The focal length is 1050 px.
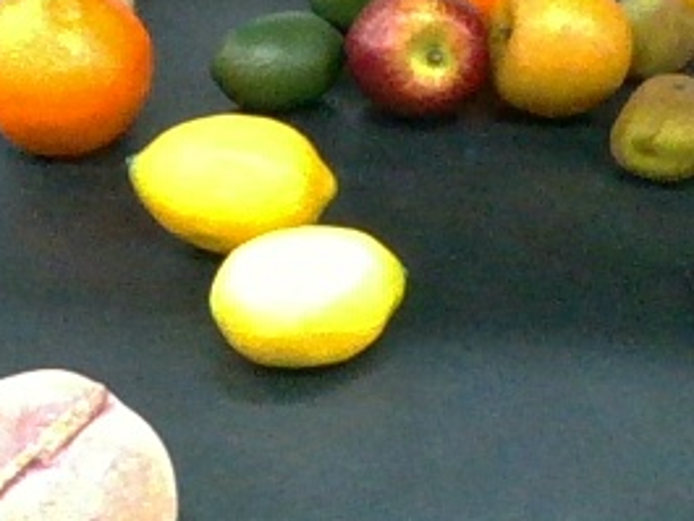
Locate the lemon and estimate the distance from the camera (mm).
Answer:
(307,297), 440 mm

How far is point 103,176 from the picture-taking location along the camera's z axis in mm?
578

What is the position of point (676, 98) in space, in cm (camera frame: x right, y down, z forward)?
(18.5, -9.2, 58.3)

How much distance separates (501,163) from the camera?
59.2 cm

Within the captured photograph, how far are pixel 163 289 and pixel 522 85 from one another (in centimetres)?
25.3

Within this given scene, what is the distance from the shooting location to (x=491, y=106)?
643 mm

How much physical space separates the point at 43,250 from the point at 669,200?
331mm

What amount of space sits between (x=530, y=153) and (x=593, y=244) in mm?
89

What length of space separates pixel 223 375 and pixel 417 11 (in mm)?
270

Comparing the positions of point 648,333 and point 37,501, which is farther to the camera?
point 648,333

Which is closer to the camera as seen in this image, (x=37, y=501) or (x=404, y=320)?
(x=37, y=501)

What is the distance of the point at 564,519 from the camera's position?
0.40 m

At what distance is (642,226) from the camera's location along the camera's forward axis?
0.55 metres

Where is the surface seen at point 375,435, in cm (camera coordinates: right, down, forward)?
(1.1, 6.9, 42.8)

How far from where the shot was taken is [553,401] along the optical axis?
0.45m

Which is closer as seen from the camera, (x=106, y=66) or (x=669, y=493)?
(x=669, y=493)

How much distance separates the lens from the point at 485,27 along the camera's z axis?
0.64 metres

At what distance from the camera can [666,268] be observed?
0.52 metres
